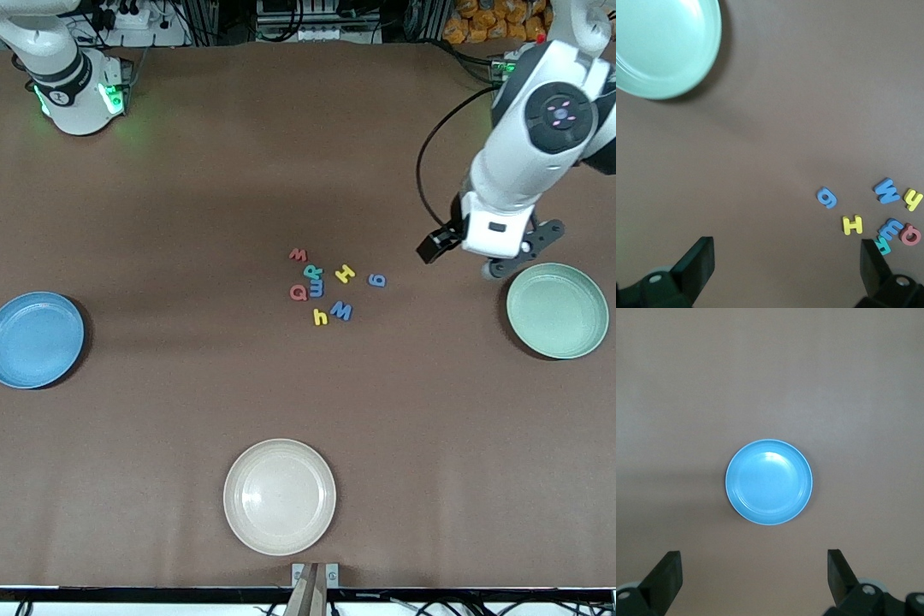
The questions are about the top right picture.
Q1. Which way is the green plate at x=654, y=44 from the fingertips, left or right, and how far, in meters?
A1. 0.197 m left

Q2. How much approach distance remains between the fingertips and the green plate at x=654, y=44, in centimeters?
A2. Around 19.6 cm

